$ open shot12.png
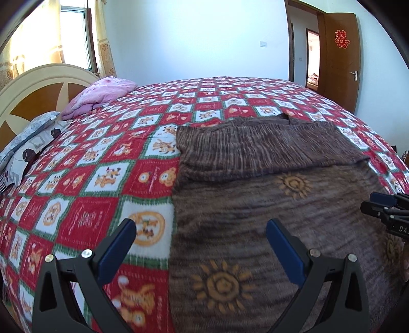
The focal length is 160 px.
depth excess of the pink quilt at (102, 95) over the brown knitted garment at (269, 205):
64.7 centimeters
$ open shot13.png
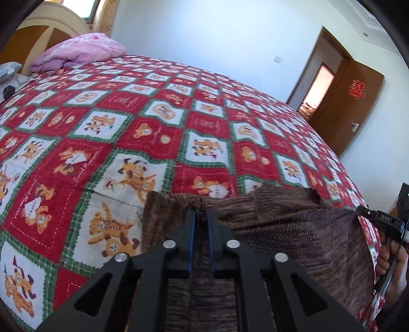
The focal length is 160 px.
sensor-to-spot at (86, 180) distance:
13.9 centimeters
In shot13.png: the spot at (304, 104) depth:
332.7 centimeters
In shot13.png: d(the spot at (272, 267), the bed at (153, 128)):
25.1 centimeters
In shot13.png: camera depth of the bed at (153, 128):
24.8 centimeters
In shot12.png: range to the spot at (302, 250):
6.3 centimeters
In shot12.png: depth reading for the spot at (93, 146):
36.3 centimeters
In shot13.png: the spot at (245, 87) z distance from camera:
88.9 centimeters
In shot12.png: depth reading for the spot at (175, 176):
23.9 centimeters
